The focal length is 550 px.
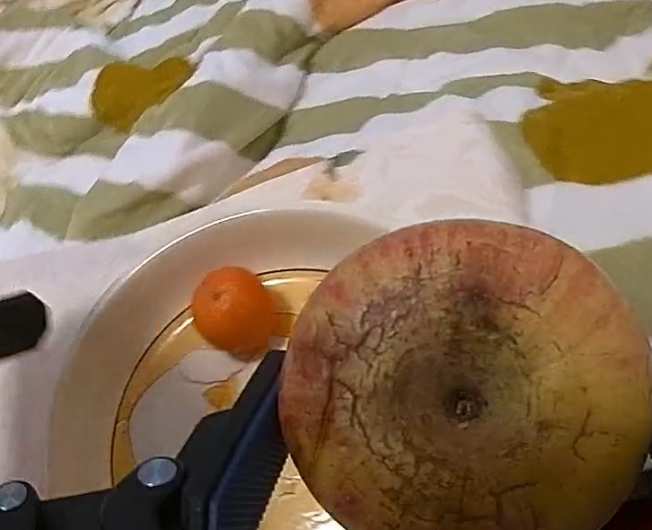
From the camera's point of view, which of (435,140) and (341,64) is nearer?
(435,140)

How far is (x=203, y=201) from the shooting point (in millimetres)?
547

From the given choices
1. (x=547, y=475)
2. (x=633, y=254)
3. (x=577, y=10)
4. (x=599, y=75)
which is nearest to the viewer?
(x=547, y=475)

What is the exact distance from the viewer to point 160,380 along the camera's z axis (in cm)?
24.6

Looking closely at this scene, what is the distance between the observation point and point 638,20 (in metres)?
0.533

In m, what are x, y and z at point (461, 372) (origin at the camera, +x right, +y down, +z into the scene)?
(0.020, 0.017, 0.083)

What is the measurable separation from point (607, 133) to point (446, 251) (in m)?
0.360

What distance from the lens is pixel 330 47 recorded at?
0.669 m

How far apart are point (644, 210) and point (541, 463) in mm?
335

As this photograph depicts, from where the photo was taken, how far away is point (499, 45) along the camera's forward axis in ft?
1.909

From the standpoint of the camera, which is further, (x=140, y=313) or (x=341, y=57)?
(x=341, y=57)

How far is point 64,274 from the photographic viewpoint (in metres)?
0.312

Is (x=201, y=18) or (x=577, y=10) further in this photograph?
(x=201, y=18)

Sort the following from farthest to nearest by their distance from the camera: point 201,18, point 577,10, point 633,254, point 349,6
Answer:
point 201,18
point 349,6
point 577,10
point 633,254

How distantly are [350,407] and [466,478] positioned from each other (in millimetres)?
21

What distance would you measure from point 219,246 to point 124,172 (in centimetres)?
34.2

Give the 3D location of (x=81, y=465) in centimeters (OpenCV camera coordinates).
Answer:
(-11.2, 8.7, 21.4)

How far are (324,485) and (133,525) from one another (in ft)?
0.110

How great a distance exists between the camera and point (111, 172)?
550 millimetres

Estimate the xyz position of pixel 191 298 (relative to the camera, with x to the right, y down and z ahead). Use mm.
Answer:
(-64, 16, 255)

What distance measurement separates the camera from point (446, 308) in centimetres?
8.5

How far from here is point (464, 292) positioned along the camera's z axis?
0.281ft

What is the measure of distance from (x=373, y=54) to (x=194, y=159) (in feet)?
0.880
